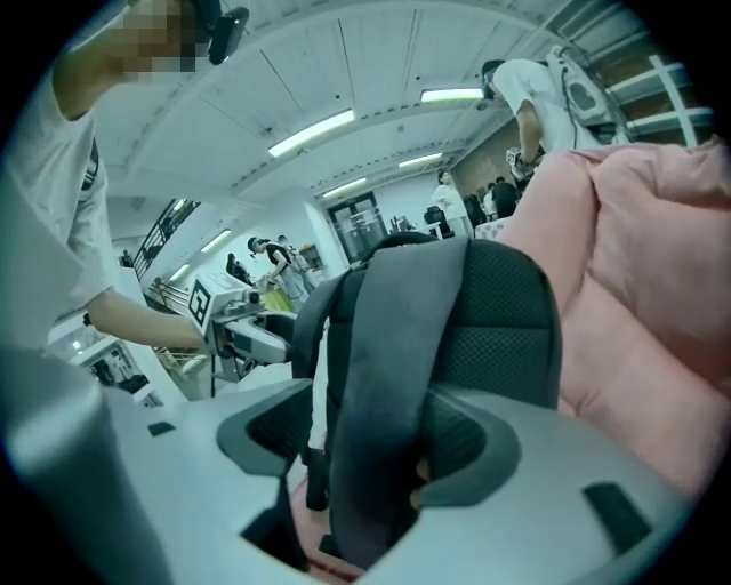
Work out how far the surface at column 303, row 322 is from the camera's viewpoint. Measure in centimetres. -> 21.9
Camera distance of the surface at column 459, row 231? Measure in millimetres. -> 2811
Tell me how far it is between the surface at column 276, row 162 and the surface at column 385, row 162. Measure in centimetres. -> 286.5
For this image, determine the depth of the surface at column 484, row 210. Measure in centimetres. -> 309.3
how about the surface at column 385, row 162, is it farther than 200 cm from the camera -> Yes.
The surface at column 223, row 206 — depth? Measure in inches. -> 113.9
